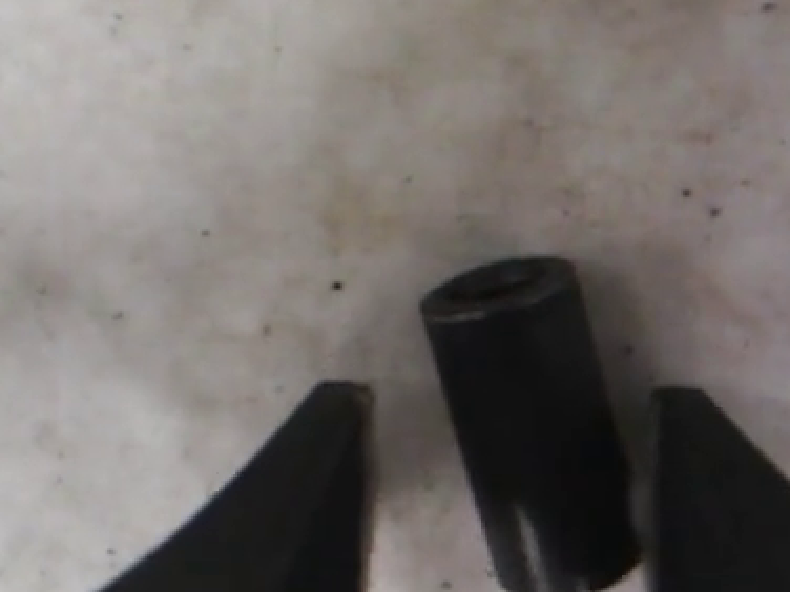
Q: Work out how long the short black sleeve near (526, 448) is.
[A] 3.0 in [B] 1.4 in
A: B
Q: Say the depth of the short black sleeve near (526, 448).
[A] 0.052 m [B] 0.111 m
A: B
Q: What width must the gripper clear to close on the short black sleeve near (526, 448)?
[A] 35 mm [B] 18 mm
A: B
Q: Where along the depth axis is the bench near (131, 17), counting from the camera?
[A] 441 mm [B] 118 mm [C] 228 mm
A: B
